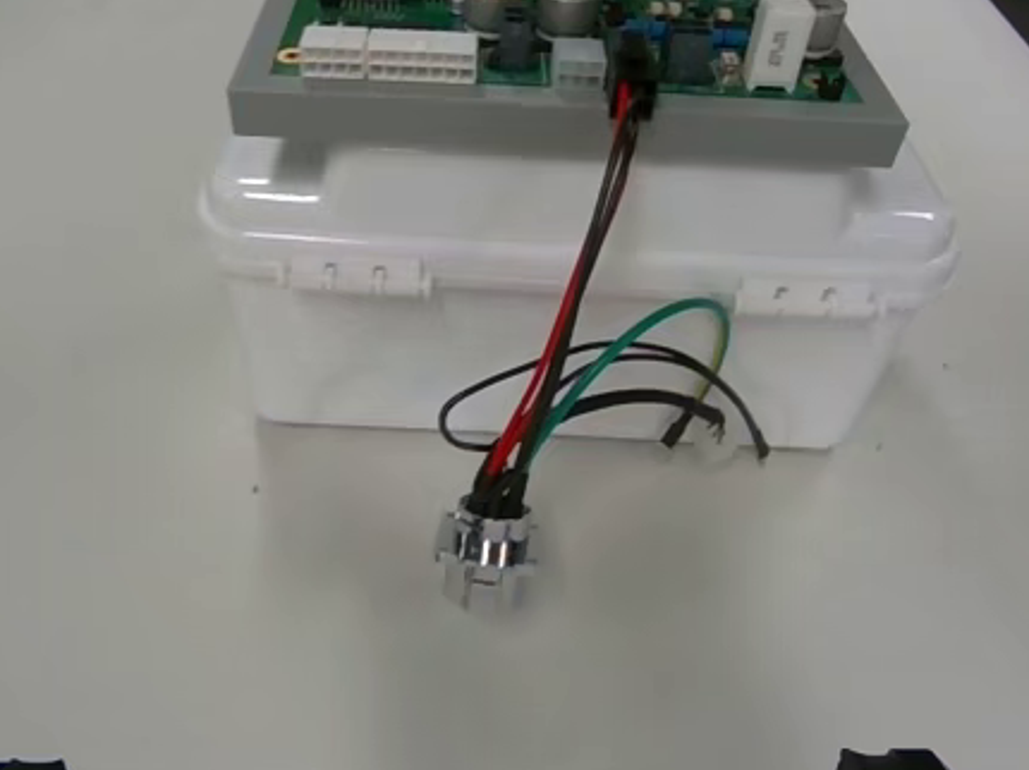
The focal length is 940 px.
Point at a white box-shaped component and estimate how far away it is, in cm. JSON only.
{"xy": [781, 34], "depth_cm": 26.0}
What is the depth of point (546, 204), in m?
0.288
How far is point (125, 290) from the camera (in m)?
0.427
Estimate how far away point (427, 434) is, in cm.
37.5
